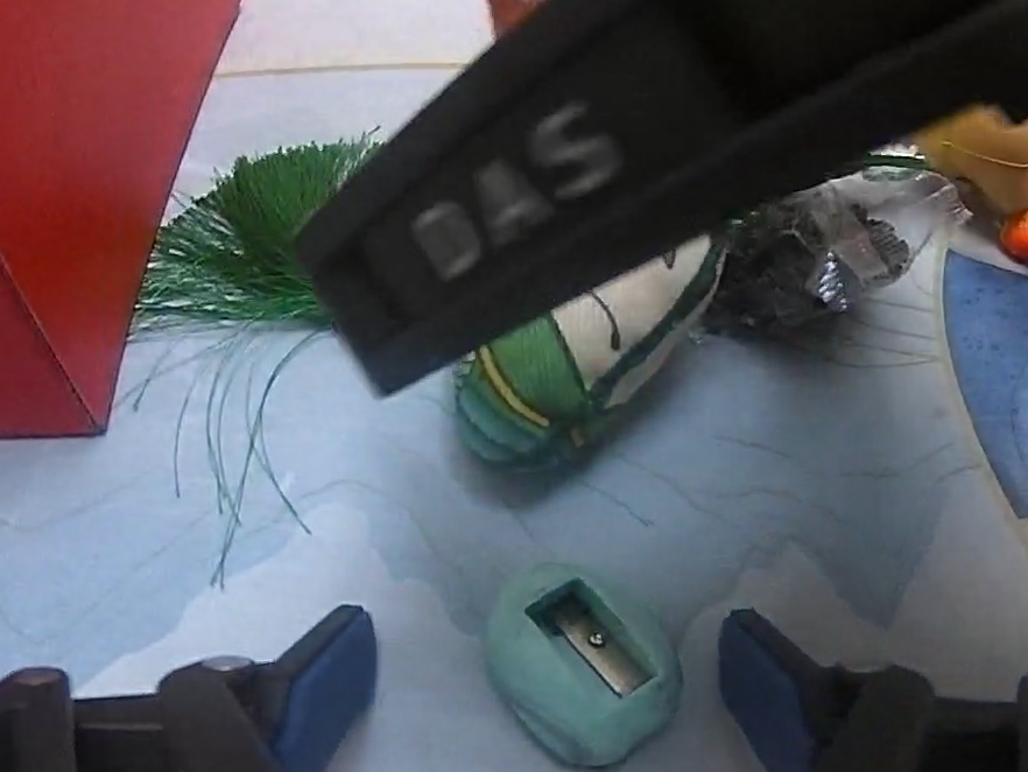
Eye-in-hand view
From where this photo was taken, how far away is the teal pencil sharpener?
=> 14.9 cm.
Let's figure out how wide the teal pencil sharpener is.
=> 3.8 cm.
